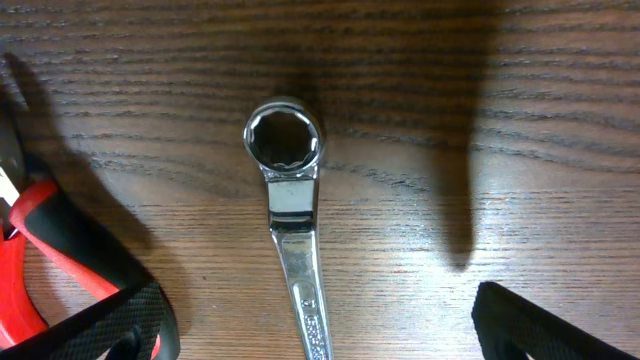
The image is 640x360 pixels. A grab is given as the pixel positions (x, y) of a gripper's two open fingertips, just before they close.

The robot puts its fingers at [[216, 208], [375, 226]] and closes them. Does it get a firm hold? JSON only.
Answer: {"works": true}

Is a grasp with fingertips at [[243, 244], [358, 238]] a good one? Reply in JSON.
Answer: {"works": true}

